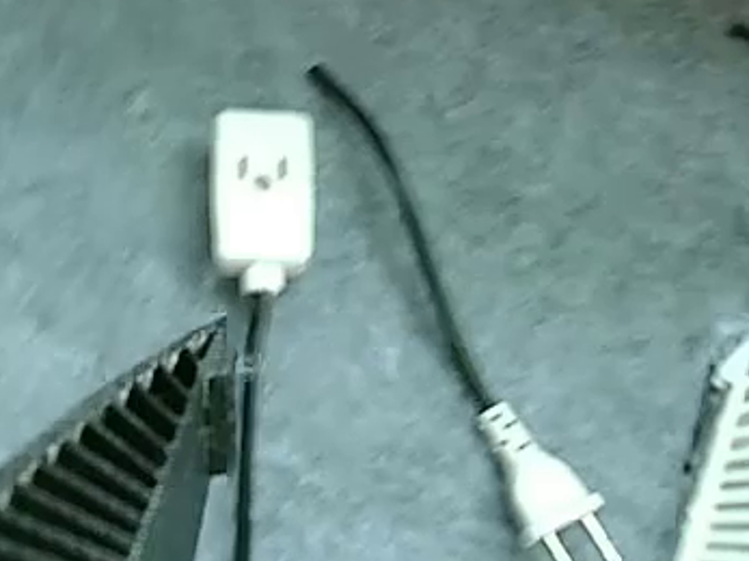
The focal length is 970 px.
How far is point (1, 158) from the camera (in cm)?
30.5
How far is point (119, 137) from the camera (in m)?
0.31
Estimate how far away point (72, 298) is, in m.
0.29
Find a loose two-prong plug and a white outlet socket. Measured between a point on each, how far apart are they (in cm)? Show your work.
Loose two-prong plug: at (549, 490), depth ≈ 26.9 cm
White outlet socket: at (260, 190), depth ≈ 28.5 cm
Gap in the image plane ≈ 11.5 cm
Depth gap = 28.5 - 26.9 = 1.6 cm
Straight-line distance = √(gap in the image plane² + depth gap²) = √(11.5² + 1.6²) = 11.6 cm
